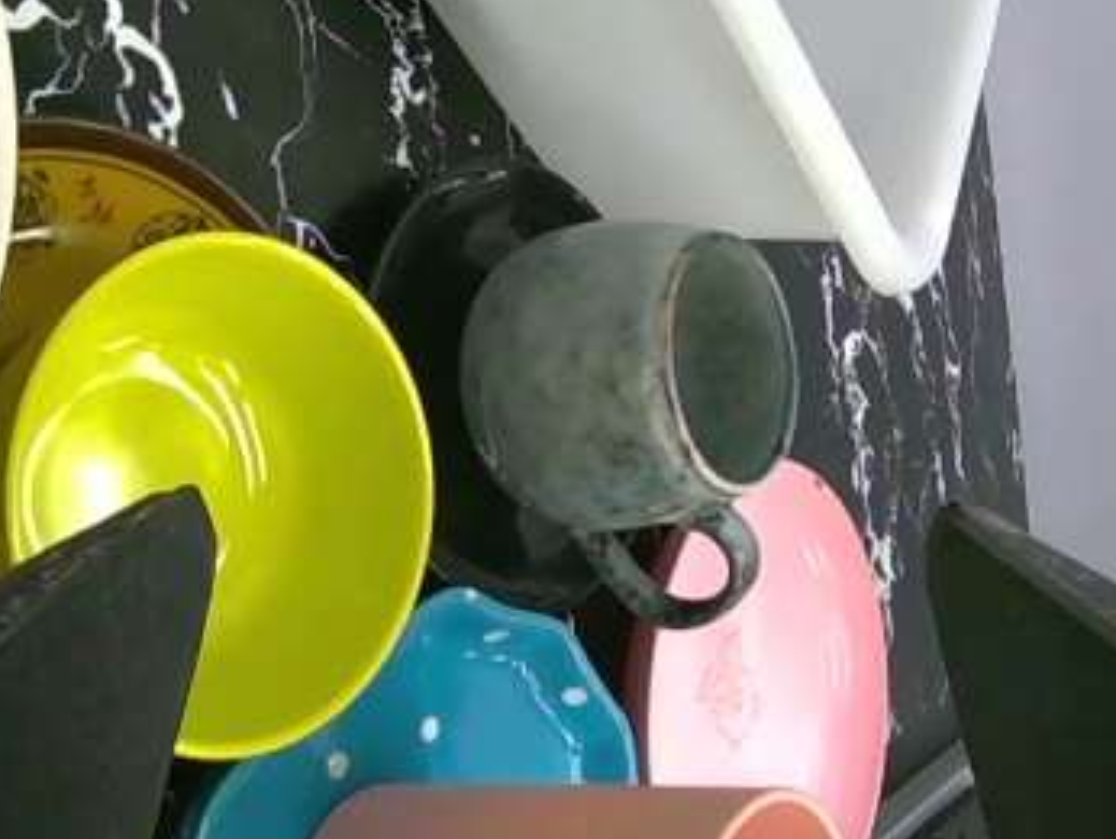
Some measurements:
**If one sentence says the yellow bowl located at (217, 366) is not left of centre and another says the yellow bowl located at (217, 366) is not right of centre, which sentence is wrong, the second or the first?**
the first

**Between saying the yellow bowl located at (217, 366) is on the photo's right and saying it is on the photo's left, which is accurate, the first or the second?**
the second

